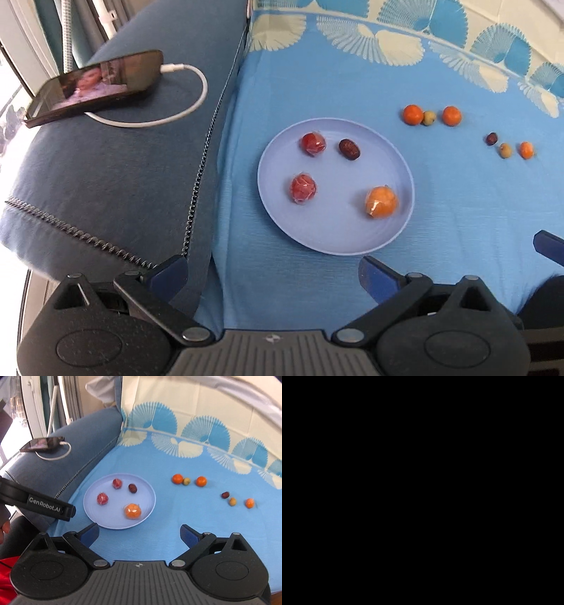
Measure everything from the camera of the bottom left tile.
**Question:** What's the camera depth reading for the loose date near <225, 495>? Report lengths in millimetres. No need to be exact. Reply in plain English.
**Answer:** About 387 mm from the camera.

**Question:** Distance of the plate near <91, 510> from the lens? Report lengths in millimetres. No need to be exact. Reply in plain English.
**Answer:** About 347 mm.

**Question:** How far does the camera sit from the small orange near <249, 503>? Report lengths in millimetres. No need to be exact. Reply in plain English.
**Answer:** Around 351 mm.

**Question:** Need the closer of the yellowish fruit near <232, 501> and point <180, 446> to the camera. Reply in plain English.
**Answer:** The yellowish fruit near <232, 501> is nearer.

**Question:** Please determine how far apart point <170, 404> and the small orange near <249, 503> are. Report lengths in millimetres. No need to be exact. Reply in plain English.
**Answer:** About 576 mm.

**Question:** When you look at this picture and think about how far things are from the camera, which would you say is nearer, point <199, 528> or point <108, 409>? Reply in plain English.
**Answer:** Point <199, 528> is nearer.

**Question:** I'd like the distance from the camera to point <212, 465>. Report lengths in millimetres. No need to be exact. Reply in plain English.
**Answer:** Its depth is about 522 mm.

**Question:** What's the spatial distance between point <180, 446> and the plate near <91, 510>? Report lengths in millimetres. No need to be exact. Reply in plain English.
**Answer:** They're about 519 mm apart.

